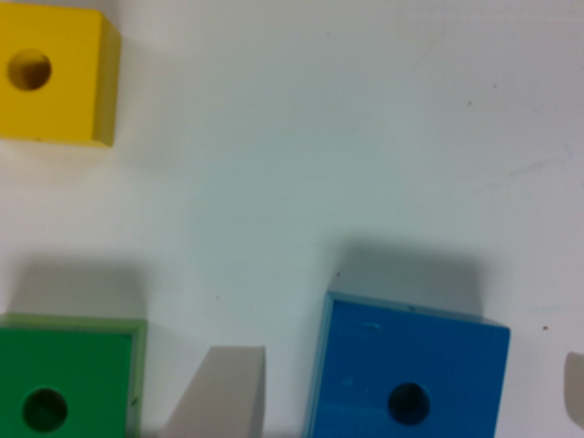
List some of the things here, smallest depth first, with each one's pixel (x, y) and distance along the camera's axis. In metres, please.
1. green block: [59, 376], 0.210 m
2. yellow block: [59, 77], 0.212 m
3. blue block: [384, 369], 0.215 m

